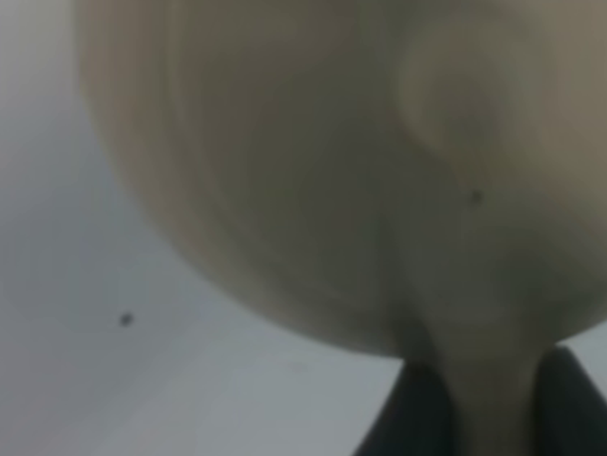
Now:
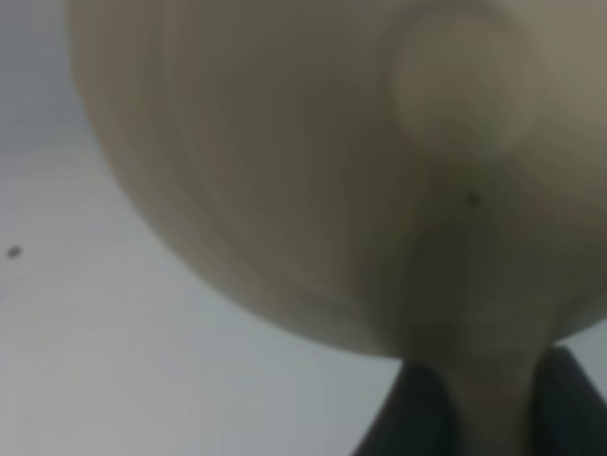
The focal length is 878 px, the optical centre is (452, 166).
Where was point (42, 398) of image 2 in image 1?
out of view
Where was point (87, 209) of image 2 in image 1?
[182, 271]
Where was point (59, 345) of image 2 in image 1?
[193, 410]
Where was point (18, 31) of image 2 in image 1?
[72, 110]
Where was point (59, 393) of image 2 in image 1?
out of view
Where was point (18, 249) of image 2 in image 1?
[128, 316]
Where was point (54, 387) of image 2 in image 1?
[198, 454]
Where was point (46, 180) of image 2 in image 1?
[136, 247]
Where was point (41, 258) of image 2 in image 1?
[151, 325]
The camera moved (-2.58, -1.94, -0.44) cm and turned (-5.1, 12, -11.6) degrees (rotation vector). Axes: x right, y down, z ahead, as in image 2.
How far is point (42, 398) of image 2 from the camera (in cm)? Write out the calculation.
In image 1: out of view, so can't triangulate
Depth by eye ≈ 21.9 cm
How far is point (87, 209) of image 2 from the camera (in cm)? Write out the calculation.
In image 1: (182, 271)
Lens distortion: small
With the camera's turn undone = (182, 271) rotated by (5.1, -12, 11.6) degrees = (-43, 118)
Shift in x = -43 - 87 = -130 px
Pixels from centre = -43 - 452 = -495 px
Depth = (focal length × move right - pixels from centre × move ahead) / shift = (878 × (-2.58) - (-495) × (-0.44)) / (-130) = (-2265.24 - 217.8) / (-130) = -2483.04 / (-130) = 19.1 cm
